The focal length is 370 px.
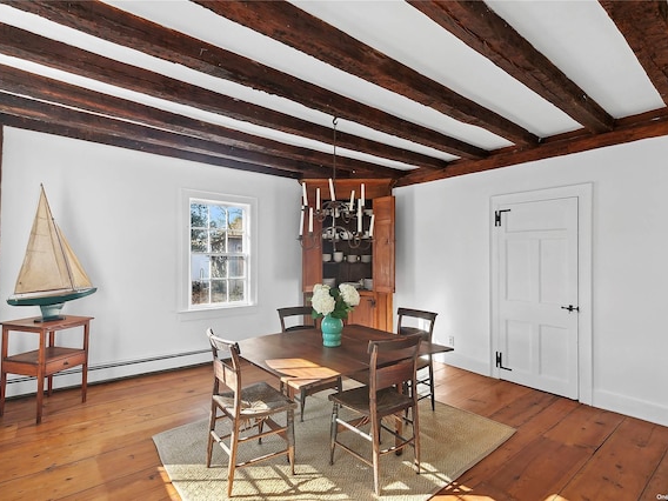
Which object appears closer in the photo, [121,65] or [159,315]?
[121,65]

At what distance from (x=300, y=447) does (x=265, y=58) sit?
2684 millimetres

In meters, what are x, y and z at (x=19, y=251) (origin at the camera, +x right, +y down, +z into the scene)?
(-2.97, 0.01, 3.42)

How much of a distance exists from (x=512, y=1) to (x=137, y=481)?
11.1 ft

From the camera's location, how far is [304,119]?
338 cm

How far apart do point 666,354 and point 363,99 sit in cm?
330

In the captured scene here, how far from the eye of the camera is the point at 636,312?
3377 mm

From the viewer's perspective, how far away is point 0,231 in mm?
3307

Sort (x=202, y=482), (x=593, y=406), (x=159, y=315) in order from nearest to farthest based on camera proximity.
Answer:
1. (x=202, y=482)
2. (x=593, y=406)
3. (x=159, y=315)

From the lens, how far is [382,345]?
229 cm

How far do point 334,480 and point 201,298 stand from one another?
118 inches

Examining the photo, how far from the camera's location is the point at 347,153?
15.0 feet

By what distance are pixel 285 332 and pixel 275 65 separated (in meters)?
2.21

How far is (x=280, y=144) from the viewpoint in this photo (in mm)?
4045

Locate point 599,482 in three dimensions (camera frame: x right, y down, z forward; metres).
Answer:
(1.66, 1.45, 2.39)

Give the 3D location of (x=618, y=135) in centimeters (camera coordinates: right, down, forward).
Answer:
(258, -104, 348)

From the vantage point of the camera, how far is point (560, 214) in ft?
12.7

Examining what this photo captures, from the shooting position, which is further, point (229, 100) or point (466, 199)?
point (466, 199)

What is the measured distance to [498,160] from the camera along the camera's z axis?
4.34 metres

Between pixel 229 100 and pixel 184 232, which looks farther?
pixel 184 232

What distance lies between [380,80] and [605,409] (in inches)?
140

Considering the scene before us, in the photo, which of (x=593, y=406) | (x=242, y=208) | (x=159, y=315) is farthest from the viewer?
(x=242, y=208)

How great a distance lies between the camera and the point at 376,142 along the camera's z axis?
4.10 m
